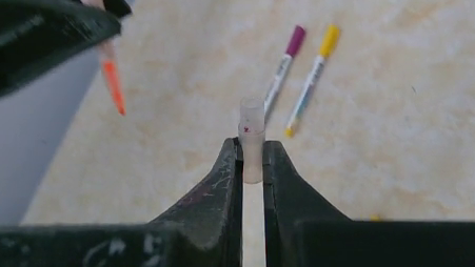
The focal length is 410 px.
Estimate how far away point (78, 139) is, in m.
0.684
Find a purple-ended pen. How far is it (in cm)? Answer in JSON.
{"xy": [283, 68], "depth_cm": 49.6}
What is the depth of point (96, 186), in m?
0.601
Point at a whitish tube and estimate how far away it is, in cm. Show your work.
Position in the image: (252, 124)
Opposite edges: (251, 98), (251, 183)
Apparent size = 183 - 98 = 85 px
True size ~ 3.0 cm
Distance from the camera = focal length * true size / apparent size = 410 * 3.0 / 85 = 14.5 cm
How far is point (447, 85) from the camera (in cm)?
38.5
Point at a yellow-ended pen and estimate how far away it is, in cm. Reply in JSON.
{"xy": [313, 76], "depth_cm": 46.5}
